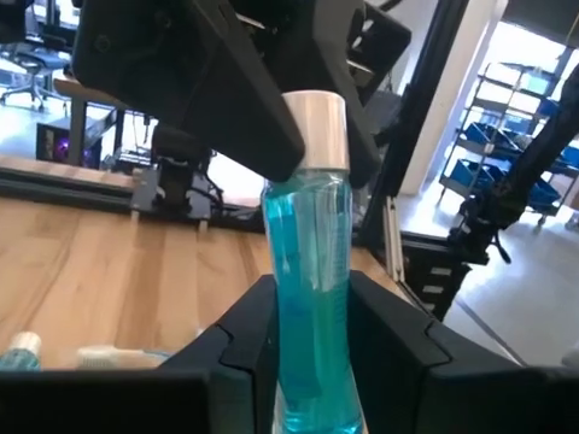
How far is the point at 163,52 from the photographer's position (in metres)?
0.10

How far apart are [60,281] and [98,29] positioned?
382mm

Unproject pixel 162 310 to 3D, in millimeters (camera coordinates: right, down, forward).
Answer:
(-137, 101, 415)

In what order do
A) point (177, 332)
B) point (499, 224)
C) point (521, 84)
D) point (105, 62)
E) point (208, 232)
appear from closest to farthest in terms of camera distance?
1. point (105, 62)
2. point (177, 332)
3. point (208, 232)
4. point (499, 224)
5. point (521, 84)

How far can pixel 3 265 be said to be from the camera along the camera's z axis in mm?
416

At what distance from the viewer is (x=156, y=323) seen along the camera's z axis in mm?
395

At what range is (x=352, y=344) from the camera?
93 mm

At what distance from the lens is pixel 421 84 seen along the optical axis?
62.7 centimetres

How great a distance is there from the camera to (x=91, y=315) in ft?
1.25

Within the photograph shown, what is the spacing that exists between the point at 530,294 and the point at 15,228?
309.2 centimetres

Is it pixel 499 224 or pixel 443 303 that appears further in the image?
pixel 443 303

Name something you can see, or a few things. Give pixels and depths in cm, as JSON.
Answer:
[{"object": "teal toothpaste tube", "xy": [309, 300], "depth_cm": 9.4}]

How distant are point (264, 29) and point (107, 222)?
0.51m

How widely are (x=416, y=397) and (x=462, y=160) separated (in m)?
4.48

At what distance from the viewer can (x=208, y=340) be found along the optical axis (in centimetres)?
6.7

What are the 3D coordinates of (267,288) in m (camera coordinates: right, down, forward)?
(-0.005, 0.017, 0.093)

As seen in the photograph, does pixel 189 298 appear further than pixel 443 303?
No

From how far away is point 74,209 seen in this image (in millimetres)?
580
